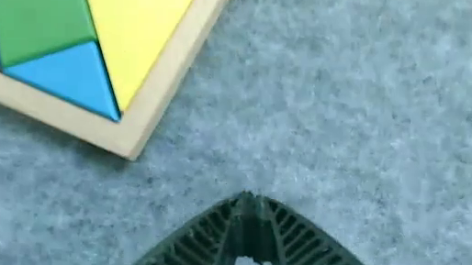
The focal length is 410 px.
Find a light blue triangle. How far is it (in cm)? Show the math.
Position in the image: (72, 74)
Opposite edges: (60, 96), (83, 44)
Size in the image = sqrt((83 - 60)^2 + (96 - 44)^2) = 57 px
Actual size ≈ 2.1 cm
Distance = focal length * actual size / size in the image = 410 * 2.1 / 57 = 15.1 cm
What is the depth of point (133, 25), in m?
0.16
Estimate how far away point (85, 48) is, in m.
0.15
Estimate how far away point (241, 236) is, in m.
0.11
